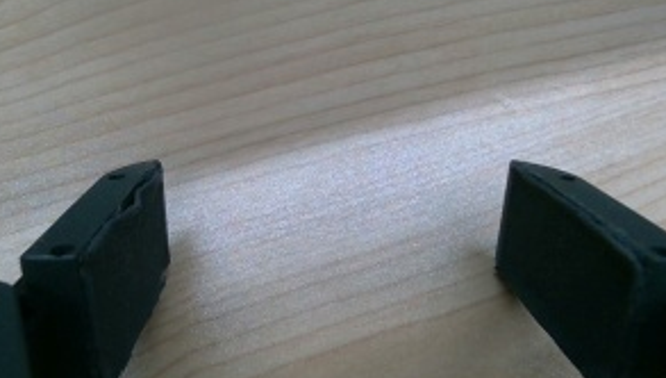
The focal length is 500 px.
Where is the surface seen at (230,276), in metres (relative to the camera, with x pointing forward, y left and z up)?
(0.103, 0.022, -0.018)

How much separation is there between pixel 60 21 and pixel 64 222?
9.0 centimetres

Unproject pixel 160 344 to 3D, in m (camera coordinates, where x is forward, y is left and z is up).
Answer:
(0.096, 0.034, -0.031)

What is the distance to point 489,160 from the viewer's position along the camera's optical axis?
0.397 ft

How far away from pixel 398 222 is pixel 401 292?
0.016 m

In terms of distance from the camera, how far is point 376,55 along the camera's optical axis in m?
0.133

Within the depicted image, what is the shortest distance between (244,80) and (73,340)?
80mm

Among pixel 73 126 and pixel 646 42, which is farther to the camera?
pixel 646 42

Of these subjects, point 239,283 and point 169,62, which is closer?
point 239,283

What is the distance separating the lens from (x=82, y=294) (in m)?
0.062

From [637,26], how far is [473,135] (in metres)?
0.064

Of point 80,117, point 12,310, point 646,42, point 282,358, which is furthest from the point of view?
point 646,42

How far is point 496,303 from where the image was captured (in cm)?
10.6

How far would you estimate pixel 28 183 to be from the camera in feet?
0.355

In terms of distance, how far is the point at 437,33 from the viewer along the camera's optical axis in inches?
5.45

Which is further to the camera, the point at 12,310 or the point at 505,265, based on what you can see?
the point at 505,265

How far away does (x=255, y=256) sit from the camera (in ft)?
0.346

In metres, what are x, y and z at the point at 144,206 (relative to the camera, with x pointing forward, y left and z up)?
(0.079, 0.031, -0.003)

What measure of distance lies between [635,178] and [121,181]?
11.4 cm

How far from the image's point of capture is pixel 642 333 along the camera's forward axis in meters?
0.068

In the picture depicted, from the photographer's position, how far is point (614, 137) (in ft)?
0.416

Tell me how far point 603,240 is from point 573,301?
0.011 meters

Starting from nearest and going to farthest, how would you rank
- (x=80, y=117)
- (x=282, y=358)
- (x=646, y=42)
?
(x=282, y=358) < (x=80, y=117) < (x=646, y=42)
